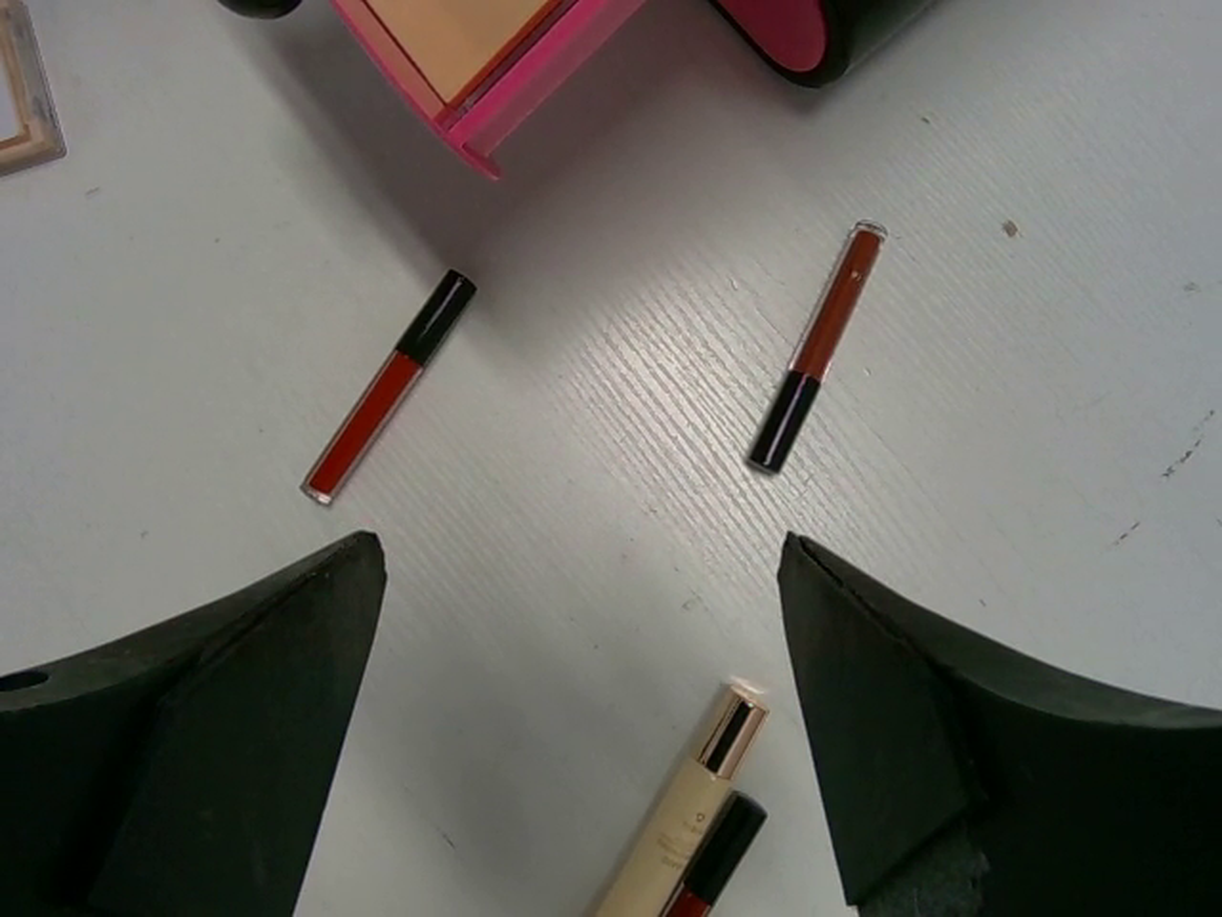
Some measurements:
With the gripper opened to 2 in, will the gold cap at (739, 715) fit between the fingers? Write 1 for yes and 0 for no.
1
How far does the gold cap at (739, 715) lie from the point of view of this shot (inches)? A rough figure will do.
11 in
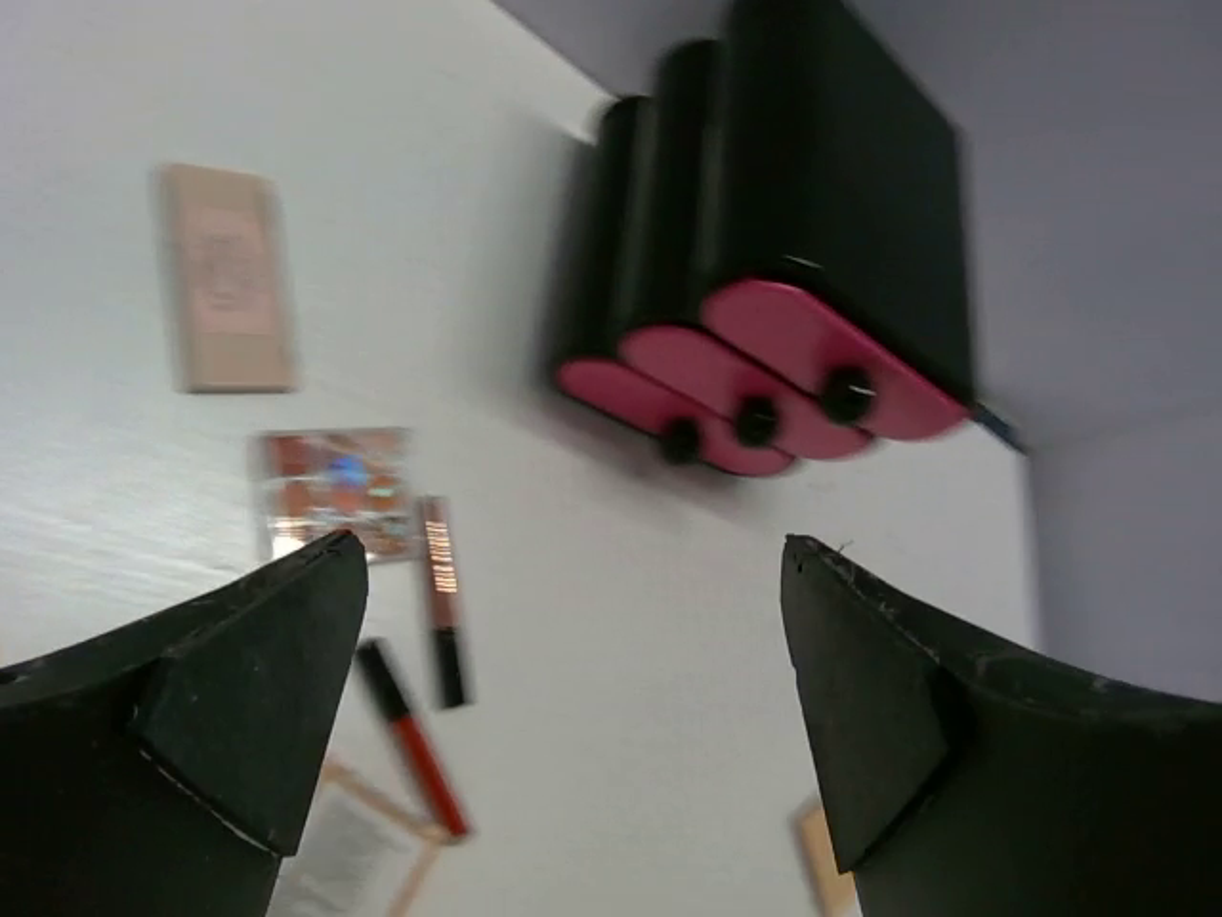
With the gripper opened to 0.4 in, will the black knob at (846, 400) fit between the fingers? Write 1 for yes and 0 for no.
0
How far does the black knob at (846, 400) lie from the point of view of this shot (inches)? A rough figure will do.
14 in
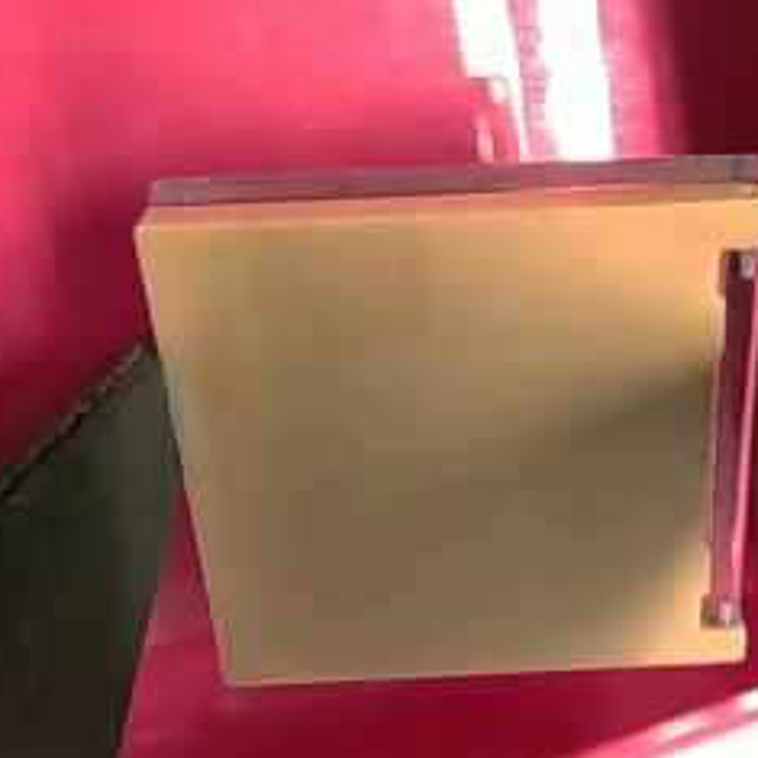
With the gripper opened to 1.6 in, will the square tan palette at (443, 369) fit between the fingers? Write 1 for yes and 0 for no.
0
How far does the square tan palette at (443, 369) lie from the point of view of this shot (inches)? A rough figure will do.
5 in
